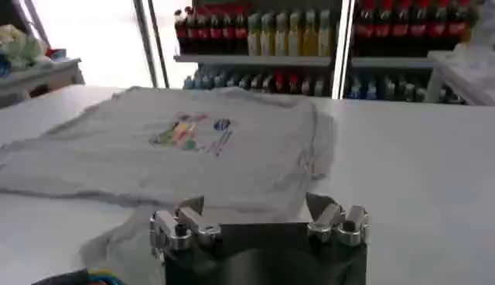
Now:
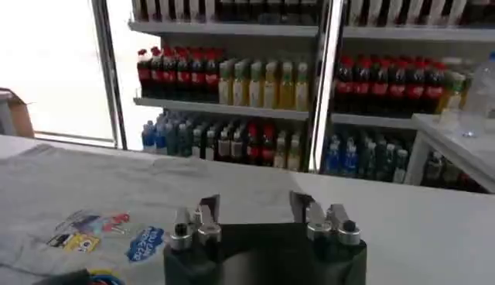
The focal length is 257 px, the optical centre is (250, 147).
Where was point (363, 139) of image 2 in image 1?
[383, 81]
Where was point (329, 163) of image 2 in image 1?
hidden
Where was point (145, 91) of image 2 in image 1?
[183, 49]
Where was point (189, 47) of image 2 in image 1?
[218, 4]
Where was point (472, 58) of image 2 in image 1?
out of view
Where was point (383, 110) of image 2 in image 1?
[403, 51]
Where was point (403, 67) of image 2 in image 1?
[425, 5]
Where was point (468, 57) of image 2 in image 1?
out of view
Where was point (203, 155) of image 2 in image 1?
hidden
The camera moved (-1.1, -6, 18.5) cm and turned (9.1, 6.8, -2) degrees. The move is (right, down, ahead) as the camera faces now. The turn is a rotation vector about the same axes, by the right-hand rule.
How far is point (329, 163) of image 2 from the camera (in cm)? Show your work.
Same point in image 1: hidden, so can't triangulate
Depth by eye ~ 118.6 cm
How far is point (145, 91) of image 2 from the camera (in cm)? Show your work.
Same point in image 1: (183, 49)
Lens distortion: small
With the camera's turn undone = (183, 49) rotated by (-9.1, -6.8, 2) degrees = (156, 88)
Parallax in x = 156 - 145 = 11 px
Pixels from centre = 156 - 250 = -94 px
Depth = (focal length * move right - pixels from centre * move ahead) / parallax = (257 * (-1.1) - (-94) * 18.5) / 11 = (-282.7 - (-1739)) / 11 = 1456.3 / 11 = 132.4 cm
